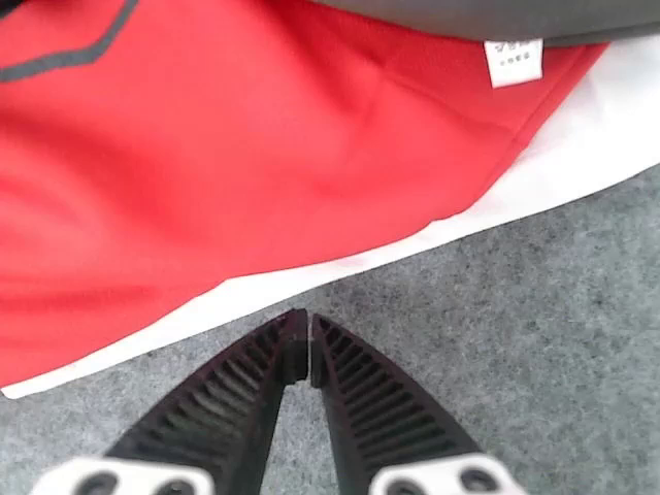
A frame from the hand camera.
**From this vantage point, how far off is the surface at (317,291)? A rough figure will do. Tell me briefly.**
Its depth is about 14 cm.

**How far is the surface at (469,364) from where the picture was taken? A rough figure will do. Tell me briefly.**
Maybe 13 cm.

**Camera-to-surface at (186,38) range? A rough figure will do. Tell me briefly.**
Approximately 14 cm.

**Camera-to-surface at (150,361) range? A rough figure will do. Tell me briefly.**
Somewhere near 14 cm.

**Which one is deeper in the image, the surface at (339,380) or the surface at (218,336)? Tell me briefly.**
The surface at (218,336) lies farther out.

**Distance of the surface at (103,105) from the lens? A rough figure will do. Tell me briefly.**
14 cm from the camera.

**Compute the norm of the vector from the surface at (186,38) to the surface at (150,361). A rough figure will do. Tell me briefly.**
10 cm or so.

